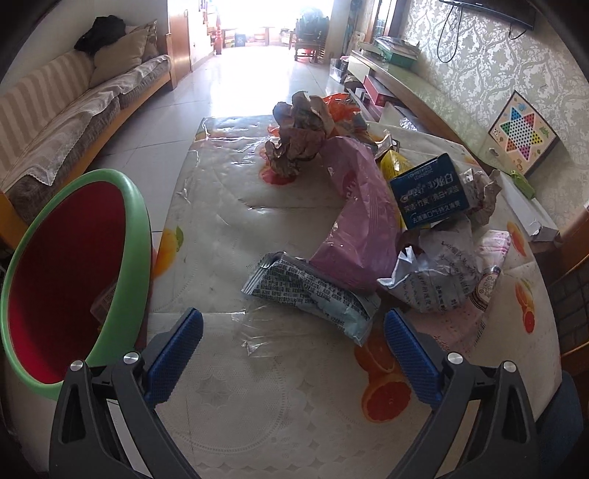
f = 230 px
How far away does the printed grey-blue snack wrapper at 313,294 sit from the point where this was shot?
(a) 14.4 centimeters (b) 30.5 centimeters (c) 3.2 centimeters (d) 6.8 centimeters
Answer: a
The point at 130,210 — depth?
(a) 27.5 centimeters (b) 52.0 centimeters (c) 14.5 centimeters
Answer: c
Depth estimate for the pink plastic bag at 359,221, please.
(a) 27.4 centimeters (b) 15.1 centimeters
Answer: b
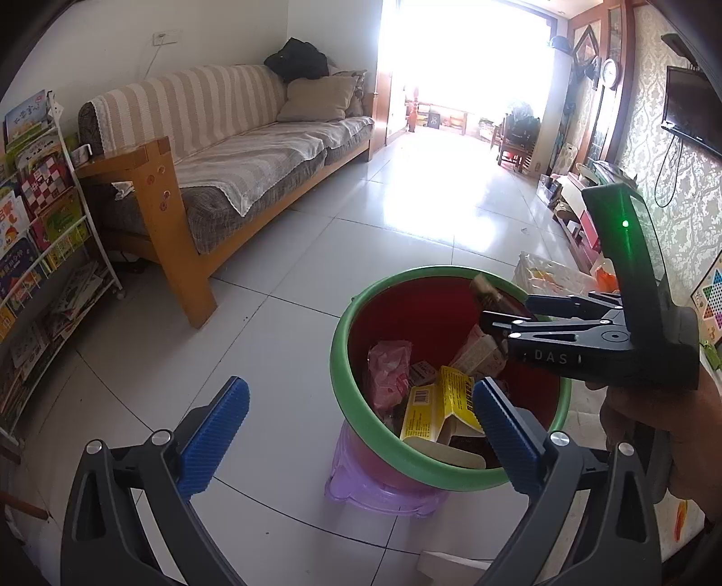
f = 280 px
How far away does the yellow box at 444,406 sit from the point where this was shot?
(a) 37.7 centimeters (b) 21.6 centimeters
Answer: b
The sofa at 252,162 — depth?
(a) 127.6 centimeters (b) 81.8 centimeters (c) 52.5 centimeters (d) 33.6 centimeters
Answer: b
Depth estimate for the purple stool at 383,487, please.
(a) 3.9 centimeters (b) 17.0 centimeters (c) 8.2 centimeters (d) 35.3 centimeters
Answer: d
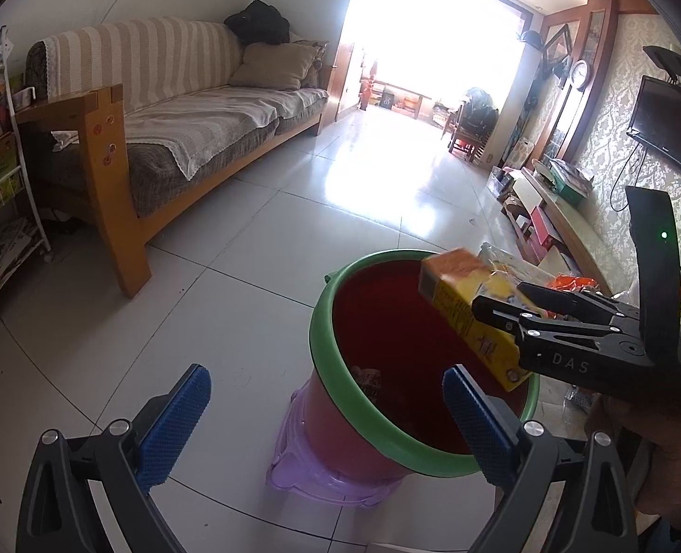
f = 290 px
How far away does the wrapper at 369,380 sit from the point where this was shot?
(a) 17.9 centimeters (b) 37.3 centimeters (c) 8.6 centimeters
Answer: b
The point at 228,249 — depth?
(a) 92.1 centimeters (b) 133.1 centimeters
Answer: a
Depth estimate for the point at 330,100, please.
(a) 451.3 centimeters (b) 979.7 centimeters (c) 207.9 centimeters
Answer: c
